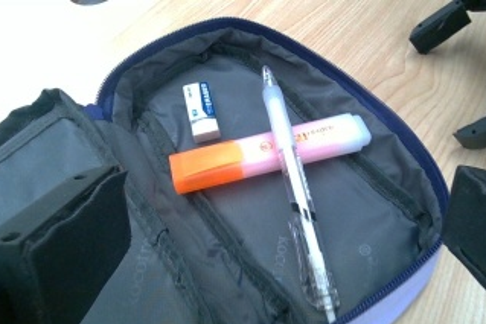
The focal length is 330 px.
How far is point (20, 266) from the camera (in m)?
0.057
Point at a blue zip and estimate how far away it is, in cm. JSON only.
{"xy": [214, 25], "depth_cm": 22.5}
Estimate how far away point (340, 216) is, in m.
0.193
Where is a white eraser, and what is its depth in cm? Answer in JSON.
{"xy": [201, 110], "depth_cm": 22.0}
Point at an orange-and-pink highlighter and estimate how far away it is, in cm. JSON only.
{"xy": [223, 163], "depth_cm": 18.7}
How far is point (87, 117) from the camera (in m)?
0.185
